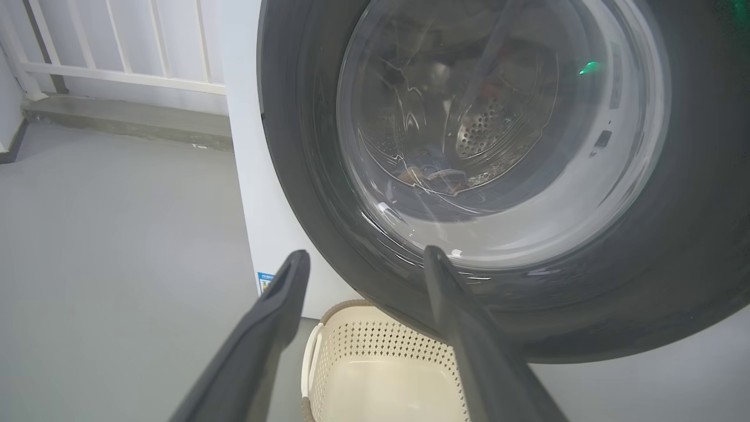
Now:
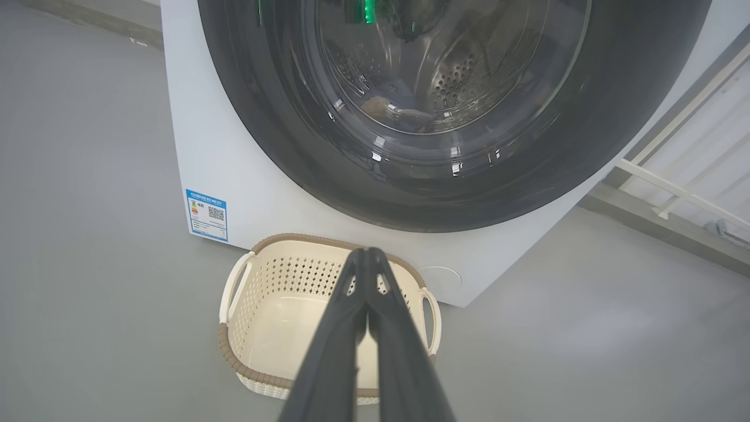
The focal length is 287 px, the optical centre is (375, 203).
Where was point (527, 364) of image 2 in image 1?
[617, 409]
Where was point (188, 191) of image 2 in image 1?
[260, 273]
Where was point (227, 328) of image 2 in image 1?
[309, 401]
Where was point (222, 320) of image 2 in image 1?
[304, 394]
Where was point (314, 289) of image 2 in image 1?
[378, 351]
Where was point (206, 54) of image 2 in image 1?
[268, 164]
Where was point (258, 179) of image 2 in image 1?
[317, 255]
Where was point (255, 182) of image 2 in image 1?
[315, 258]
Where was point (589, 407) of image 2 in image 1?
out of view
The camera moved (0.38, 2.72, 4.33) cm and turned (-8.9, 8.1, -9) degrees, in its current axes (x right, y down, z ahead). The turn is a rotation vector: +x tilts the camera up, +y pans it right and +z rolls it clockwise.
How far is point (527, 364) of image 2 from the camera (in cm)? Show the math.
Match in image 1: (617, 409)
Lens distortion: too large to triangulate
Estimated depth: about 55.1 cm
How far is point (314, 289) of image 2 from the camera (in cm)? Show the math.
Match in image 1: (378, 351)
Lens distortion: small
With the camera's turn undone = (378, 351) rotated by (8.9, -8.1, 9) degrees = (320, 296)
Parallax in y = 296 - 289 = 7 px, too small to triangulate
Estimated depth: about 51.6 cm
